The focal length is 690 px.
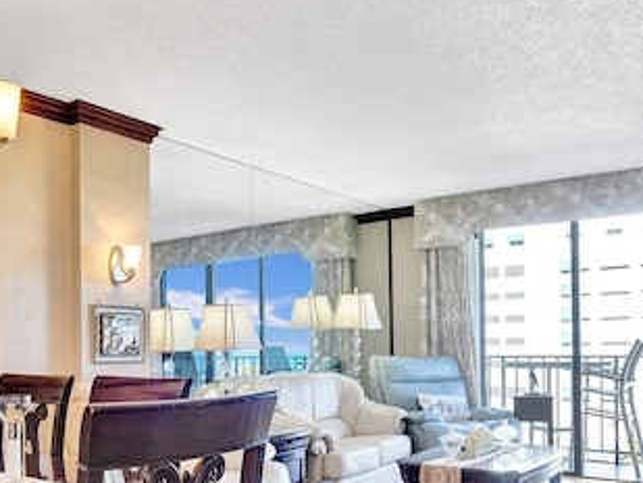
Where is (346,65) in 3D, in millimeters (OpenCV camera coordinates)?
(109, -868, 3677)

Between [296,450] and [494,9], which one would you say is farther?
[296,450]

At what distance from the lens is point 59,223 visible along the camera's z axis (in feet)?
13.5

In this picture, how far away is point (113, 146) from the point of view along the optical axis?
14.4 feet

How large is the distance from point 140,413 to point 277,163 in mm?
4577

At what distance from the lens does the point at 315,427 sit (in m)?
4.28

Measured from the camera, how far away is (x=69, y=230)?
416 centimetres

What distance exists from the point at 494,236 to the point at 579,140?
1913mm

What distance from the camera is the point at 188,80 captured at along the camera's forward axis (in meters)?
3.80

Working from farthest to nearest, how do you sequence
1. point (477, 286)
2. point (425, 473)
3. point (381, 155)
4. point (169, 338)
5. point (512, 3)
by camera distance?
1. point (477, 286)
2. point (381, 155)
3. point (169, 338)
4. point (425, 473)
5. point (512, 3)

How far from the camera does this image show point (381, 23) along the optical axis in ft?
10.6

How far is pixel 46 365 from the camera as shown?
3.92 metres

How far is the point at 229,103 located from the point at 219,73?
45 centimetres

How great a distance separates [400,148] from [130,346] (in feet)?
7.91

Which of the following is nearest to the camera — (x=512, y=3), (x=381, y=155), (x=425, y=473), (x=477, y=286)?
(x=512, y=3)

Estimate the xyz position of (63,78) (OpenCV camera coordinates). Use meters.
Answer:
(-1.38, -0.86, 3.71)

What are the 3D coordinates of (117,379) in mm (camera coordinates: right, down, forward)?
(-777, 525, 2515)

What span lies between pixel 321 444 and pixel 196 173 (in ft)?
8.25

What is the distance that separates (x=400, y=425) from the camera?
17.8ft

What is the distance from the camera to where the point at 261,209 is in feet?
22.9

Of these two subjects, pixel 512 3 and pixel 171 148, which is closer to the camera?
pixel 512 3

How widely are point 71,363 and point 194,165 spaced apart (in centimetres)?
201

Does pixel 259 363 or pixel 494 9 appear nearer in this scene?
pixel 494 9
